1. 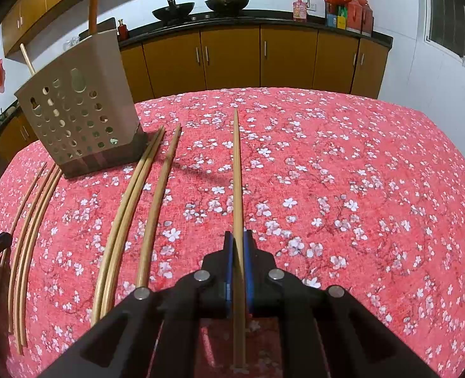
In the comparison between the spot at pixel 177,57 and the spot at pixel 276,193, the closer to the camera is the spot at pixel 276,193.
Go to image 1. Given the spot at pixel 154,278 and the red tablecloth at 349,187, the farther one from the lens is the red tablecloth at 349,187.
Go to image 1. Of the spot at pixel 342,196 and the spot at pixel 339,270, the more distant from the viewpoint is the spot at pixel 342,196.
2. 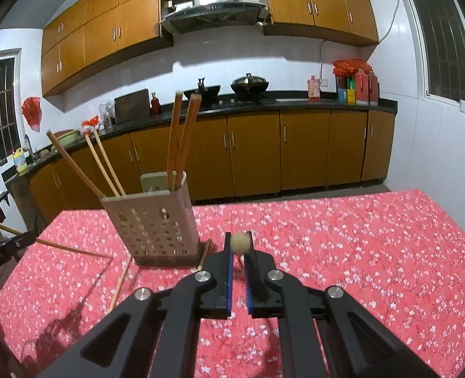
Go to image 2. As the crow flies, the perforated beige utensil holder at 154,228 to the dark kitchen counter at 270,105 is 51.7 inches.
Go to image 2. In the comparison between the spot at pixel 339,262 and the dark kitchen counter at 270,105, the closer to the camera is the spot at pixel 339,262.
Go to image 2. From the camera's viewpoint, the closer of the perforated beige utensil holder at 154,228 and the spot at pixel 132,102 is the perforated beige utensil holder at 154,228.
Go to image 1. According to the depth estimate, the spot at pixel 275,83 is 49.2 inches from the camera.
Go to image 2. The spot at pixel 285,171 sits 59.7 inches from the camera.
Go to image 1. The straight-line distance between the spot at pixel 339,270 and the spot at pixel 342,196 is 2.7 inches.
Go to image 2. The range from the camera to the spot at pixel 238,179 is 60.9 inches.
